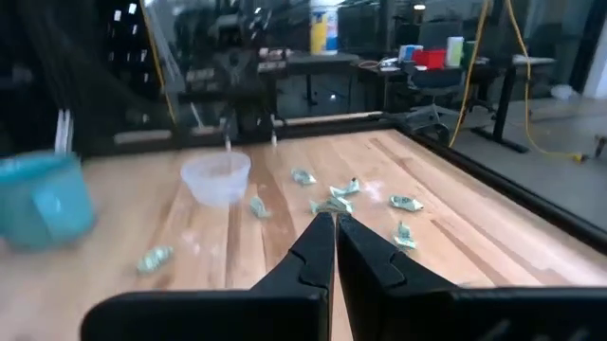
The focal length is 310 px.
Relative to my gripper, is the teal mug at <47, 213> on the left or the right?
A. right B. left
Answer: B
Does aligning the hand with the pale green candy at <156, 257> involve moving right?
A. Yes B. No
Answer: B
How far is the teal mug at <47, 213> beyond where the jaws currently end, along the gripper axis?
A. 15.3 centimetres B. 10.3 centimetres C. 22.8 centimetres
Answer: C
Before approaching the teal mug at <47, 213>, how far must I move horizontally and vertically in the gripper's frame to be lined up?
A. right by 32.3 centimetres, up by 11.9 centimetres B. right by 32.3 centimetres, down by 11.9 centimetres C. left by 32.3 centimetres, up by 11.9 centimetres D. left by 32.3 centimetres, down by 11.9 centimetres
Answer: D
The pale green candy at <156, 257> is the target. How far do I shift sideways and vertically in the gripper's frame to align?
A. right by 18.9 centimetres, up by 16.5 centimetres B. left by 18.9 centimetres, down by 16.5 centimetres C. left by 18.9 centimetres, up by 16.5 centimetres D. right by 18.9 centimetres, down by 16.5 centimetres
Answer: B
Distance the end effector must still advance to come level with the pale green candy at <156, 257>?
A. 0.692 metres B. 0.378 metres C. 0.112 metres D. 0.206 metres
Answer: D
